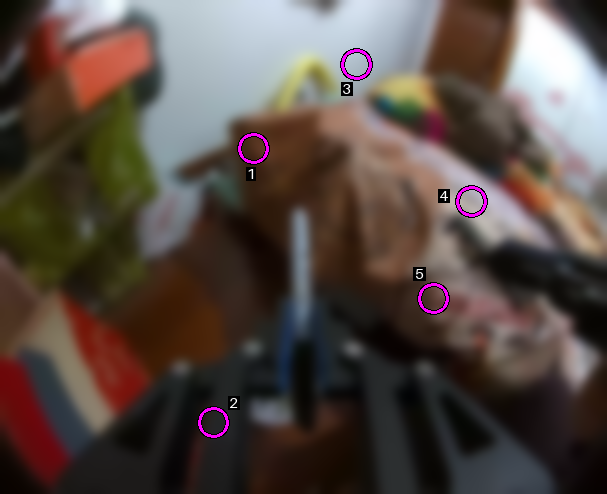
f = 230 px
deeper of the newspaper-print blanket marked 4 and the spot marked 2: newspaper-print blanket marked 4
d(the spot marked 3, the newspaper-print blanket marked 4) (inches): 62.5
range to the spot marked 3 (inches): 52.8
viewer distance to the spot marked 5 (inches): 12.9
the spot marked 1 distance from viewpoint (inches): 17.6
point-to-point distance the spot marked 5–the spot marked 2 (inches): 14.5
